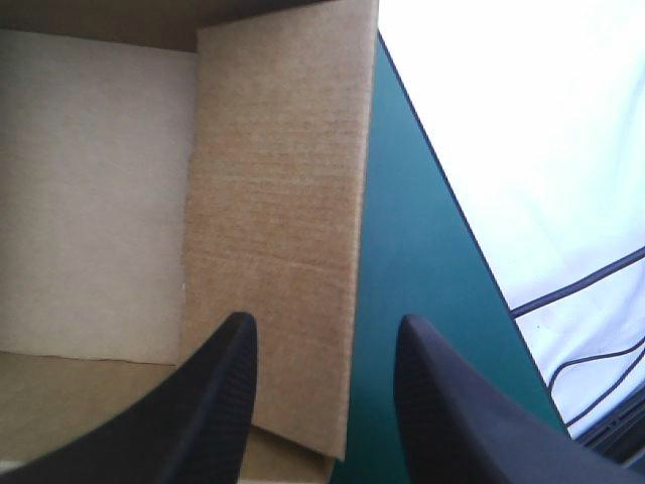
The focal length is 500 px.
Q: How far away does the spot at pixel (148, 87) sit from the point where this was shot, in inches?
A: 11.5 in
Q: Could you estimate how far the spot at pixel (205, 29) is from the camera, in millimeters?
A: 258 mm
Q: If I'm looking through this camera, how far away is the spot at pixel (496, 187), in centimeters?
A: 35.5 cm
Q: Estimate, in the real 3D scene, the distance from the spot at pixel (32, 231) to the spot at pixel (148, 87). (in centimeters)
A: 10.7 cm
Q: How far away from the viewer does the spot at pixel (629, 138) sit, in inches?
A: 15.1 in
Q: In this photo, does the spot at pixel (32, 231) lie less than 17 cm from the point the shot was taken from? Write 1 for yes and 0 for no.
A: 0
